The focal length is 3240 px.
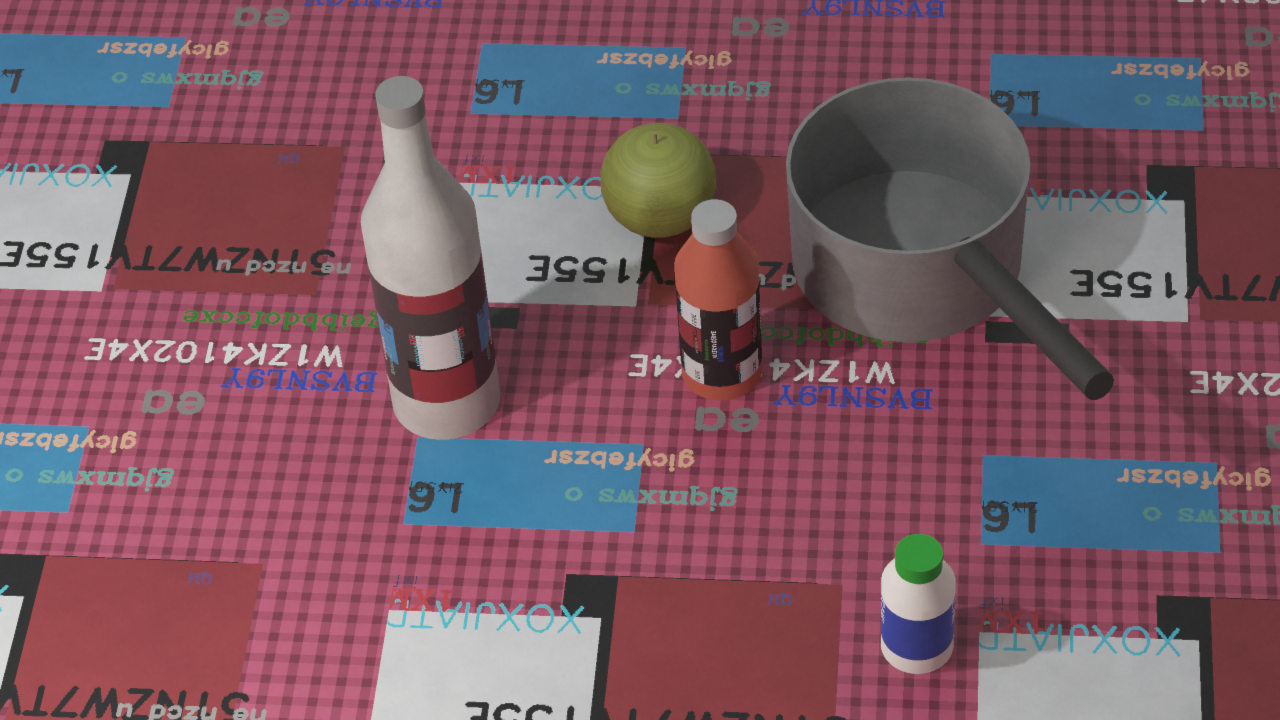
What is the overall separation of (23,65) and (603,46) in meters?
0.450

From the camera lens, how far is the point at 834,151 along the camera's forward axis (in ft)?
7.677

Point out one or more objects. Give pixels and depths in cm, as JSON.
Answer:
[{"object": "pot", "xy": [919, 197], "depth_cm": 236.0}]

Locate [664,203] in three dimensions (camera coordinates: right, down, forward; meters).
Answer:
(0.017, -0.111, 2.300)

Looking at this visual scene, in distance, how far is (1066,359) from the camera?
210.6 cm

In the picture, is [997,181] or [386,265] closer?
[386,265]

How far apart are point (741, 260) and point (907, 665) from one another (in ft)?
0.965

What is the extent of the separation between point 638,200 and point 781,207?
0.123m

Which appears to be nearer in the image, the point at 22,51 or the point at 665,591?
the point at 665,591

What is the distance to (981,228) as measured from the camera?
2.337 m

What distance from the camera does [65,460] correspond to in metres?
2.248

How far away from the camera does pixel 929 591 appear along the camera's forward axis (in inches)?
80.23

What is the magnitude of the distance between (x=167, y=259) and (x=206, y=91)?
17.3 cm

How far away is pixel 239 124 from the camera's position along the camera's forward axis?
2.452m

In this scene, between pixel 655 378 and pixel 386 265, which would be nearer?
pixel 386 265

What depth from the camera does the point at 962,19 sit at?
2.484 metres

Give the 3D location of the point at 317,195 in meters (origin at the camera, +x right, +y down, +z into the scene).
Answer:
(-0.239, -0.122, 2.399)

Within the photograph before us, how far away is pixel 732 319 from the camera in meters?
2.188
